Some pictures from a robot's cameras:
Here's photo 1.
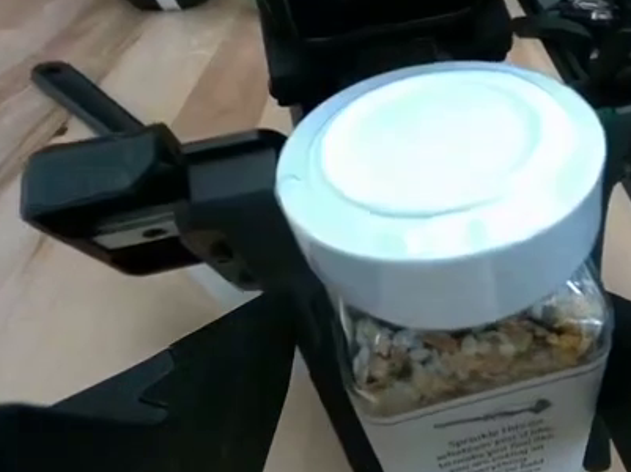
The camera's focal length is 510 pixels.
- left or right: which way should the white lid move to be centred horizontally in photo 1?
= left
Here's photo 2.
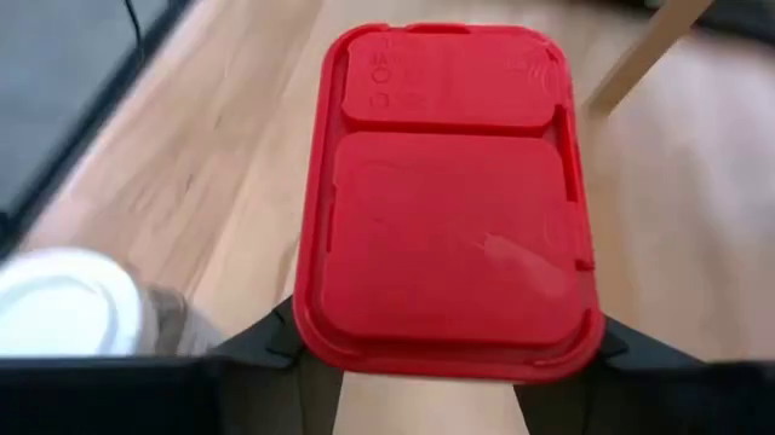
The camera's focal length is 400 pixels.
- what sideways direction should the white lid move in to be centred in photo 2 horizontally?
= right
